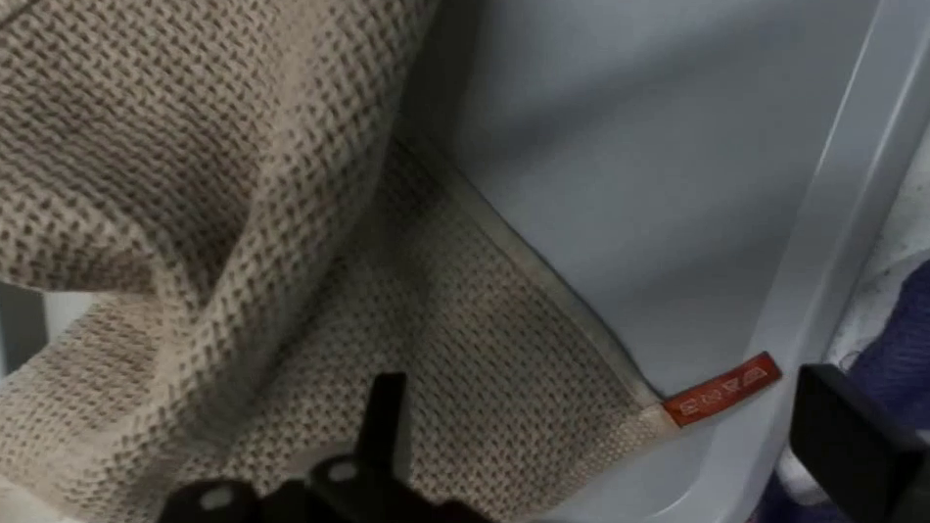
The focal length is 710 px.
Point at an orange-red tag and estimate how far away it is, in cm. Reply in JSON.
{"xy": [702, 401], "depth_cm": 28.1}
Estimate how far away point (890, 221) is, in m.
0.26
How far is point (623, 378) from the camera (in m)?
0.28
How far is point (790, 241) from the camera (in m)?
0.26
